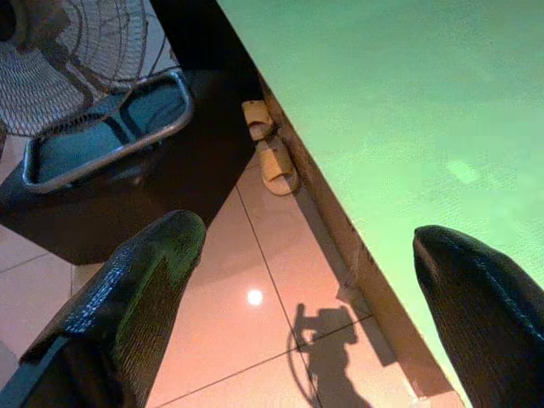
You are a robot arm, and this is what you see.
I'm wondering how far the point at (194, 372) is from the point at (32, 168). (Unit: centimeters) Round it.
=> 56cm.
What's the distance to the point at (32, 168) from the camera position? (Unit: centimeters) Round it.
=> 73cm.
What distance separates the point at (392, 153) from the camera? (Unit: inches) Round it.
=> 12in.
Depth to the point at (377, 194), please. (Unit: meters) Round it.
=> 0.29m.
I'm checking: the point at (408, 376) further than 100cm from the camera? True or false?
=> False.
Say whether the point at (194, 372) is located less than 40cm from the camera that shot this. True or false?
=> False.
